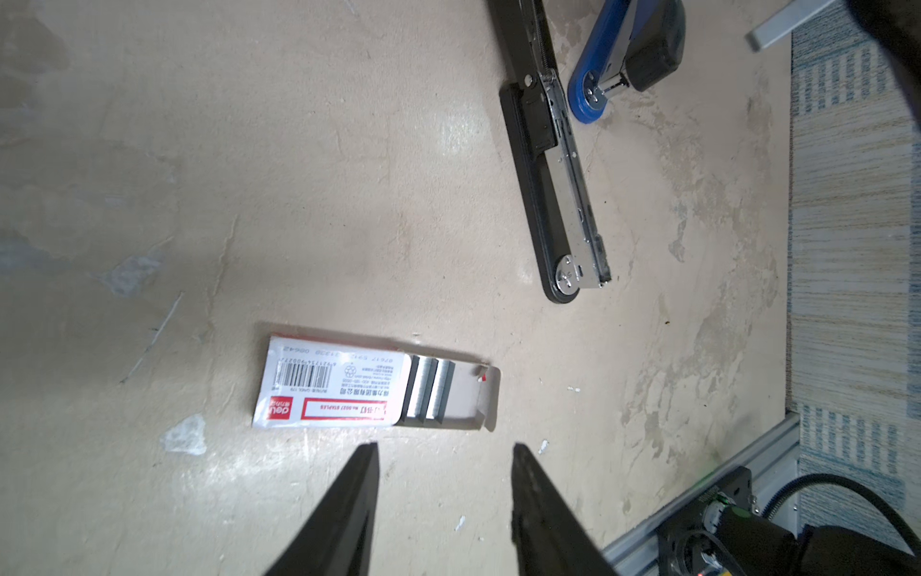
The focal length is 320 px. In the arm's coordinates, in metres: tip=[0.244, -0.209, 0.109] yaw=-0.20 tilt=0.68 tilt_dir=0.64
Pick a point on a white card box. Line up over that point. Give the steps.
White card box: pixel (334, 387)
Spot straight below the gripper: (360, 385)
Gap right in the image: about -0.013 m
Gap up in the image: about 0.002 m
Image right, in the arm's axes = (cos(yaw), sin(yaw)) = (cos(-0.20), sin(-0.20)) = (0.980, -0.199)
Image up, in the arm's axes = (-sin(yaw), cos(yaw)) = (0.199, 0.980)
Move = gap right * image right + gap up * image up = -0.013 * (0.980, -0.199) + 0.002 * (0.199, 0.980) = (-0.012, 0.005) m
Target = tip + move = (0.244, -0.209) + (-0.012, 0.005) = (0.232, -0.204) m
Length of the move = sqrt((-0.012)^2 + 0.005^2) = 0.013 m
Already lined up (within 0.02 m)? 0.013 < 0.02, so yes
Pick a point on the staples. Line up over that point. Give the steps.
Staples: pixel (430, 394)
Spot straight below the gripper: (360, 385)
Gap right in the image: about 0.043 m
Gap up in the image: about -0.012 m
Image right, in the arm's axes = (cos(yaw), sin(yaw)) = (cos(-0.20), sin(-0.20)) = (0.980, -0.199)
Image up, in the arm's axes = (-sin(yaw), cos(yaw)) = (0.199, 0.980)
Move = gap right * image right + gap up * image up = 0.043 * (0.980, -0.199) + (-0.012) * (0.199, 0.980) = (0.040, -0.020) m
Target = tip + move = (0.244, -0.209) + (0.040, -0.020) = (0.284, -0.229) m
Length of the move = sqrt(0.040^2 + (-0.020)^2) = 0.045 m
Already lined up (within 0.02 m)? 0.045 >= 0.02, so no
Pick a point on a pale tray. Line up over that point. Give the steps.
Pale tray: pixel (473, 399)
Spot straight below the gripper: (360, 385)
Gap right in the image: about 0.076 m
Gap up in the image: about -0.020 m
Image right, in the arm's axes = (cos(yaw), sin(yaw)) = (cos(-0.20), sin(-0.20)) = (0.980, -0.199)
Image up, in the arm's axes = (-sin(yaw), cos(yaw)) = (0.199, 0.980)
Move = gap right * image right + gap up * image up = 0.076 * (0.980, -0.199) + (-0.020) * (0.199, 0.980) = (0.070, -0.035) m
Target = tip + move = (0.244, -0.209) + (0.070, -0.035) = (0.314, -0.244) m
Length of the move = sqrt(0.070^2 + (-0.035)^2) = 0.078 m
Already lined up (within 0.02 m)? 0.078 >= 0.02, so no
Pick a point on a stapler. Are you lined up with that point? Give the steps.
Stapler: pixel (557, 190)
Spot straight below the gripper: (360, 385)
Gap right in the image: about 0.132 m
Gap up in the image: about 0.110 m
Image right, in the arm's axes = (cos(yaw), sin(yaw)) = (cos(-0.20), sin(-0.20)) = (0.980, -0.199)
Image up, in the arm's axes = (-sin(yaw), cos(yaw)) = (0.199, 0.980)
Move = gap right * image right + gap up * image up = 0.132 * (0.980, -0.199) + 0.110 * (0.199, 0.980) = (0.151, 0.082) m
Target = tip + move = (0.244, -0.209) + (0.151, 0.082) = (0.395, -0.127) m
Length of the move = sqrt(0.151^2 + 0.082^2) = 0.172 m
Lined up (within 0.02 m)? 0.172 >= 0.02, so no
